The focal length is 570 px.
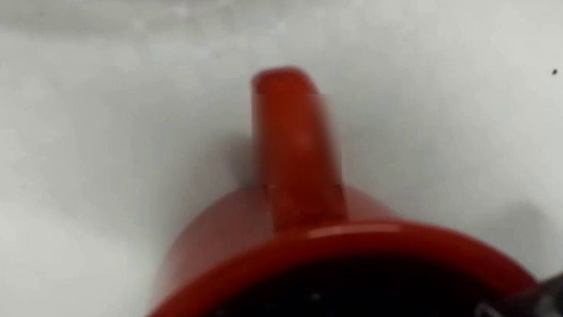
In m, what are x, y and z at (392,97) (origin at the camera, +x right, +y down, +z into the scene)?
(0.033, -0.018, 0.168)

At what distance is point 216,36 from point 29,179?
62 millimetres

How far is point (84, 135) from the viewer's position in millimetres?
160

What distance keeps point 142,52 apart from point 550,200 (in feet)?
0.431

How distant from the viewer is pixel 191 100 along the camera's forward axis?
0.162 metres

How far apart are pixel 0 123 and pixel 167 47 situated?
46mm

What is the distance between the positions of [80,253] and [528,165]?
0.135m

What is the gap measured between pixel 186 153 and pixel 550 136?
0.112 meters

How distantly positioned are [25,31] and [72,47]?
11 mm

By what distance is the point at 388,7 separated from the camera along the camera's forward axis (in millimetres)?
165

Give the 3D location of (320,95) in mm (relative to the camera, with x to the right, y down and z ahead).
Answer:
(11, -18, 164)

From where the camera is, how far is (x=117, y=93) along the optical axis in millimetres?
160

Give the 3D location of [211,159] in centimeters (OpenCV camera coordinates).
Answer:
(-1.9, 0.0, 16.4)

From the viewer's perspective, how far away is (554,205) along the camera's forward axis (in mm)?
177

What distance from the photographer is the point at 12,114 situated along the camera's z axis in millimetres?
158

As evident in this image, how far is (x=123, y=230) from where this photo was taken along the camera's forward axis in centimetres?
16.4

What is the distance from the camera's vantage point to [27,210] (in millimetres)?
161

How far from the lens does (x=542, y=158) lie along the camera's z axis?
17.5cm
